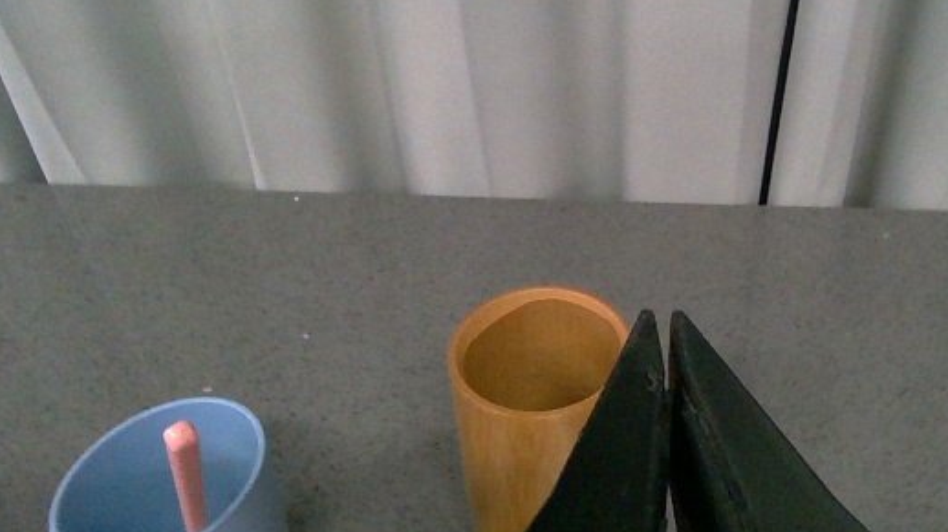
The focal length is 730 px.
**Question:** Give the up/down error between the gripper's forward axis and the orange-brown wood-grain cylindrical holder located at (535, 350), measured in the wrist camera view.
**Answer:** 19.2 cm down

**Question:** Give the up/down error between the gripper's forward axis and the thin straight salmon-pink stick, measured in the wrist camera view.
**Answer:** 9.8 cm down

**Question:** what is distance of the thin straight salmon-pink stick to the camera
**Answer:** 20.3 cm

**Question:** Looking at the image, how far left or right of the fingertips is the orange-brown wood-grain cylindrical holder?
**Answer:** 3.3 cm left

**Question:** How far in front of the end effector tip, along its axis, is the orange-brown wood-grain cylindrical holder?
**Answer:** 19.4 cm

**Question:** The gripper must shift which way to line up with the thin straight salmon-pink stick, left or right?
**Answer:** Left

